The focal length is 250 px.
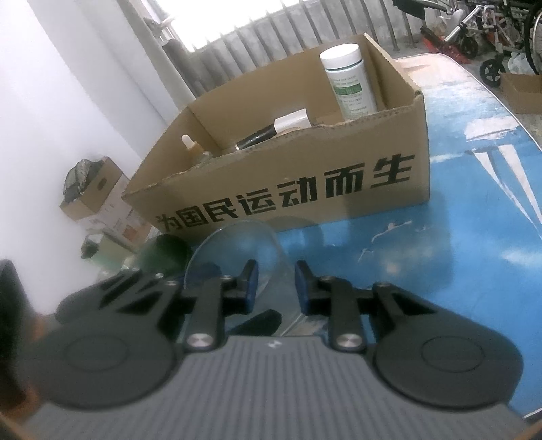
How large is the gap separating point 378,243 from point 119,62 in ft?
4.759

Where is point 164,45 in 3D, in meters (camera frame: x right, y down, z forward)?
(-0.723, -1.095, 1.279)

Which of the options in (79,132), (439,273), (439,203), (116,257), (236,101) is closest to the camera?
(439,273)

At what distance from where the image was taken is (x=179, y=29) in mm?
1853

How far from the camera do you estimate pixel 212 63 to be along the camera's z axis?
2.149 m

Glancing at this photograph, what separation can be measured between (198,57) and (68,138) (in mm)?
1556

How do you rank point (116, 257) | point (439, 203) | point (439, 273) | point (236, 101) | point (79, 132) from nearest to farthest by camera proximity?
point (439, 273) < point (439, 203) < point (236, 101) < point (79, 132) < point (116, 257)

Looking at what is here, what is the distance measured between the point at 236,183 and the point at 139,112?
4.189ft

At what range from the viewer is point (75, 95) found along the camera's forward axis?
2.852 feet

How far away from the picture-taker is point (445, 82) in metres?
0.313

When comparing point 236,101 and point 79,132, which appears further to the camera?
point 79,132

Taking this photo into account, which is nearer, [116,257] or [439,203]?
[439,203]

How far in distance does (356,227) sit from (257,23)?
2266 mm

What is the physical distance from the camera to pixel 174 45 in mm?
1387

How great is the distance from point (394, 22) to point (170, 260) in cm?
225.0

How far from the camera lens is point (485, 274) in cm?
14.1

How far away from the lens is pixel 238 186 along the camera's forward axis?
21.7 cm

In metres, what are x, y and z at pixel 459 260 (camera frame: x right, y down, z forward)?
(0.143, 0.037, 0.159)

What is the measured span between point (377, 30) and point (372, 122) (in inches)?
84.85

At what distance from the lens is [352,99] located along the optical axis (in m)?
0.297

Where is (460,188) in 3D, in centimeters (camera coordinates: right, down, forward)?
(17.4, -2.4, 19.3)

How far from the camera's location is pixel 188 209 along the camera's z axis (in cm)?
25.0
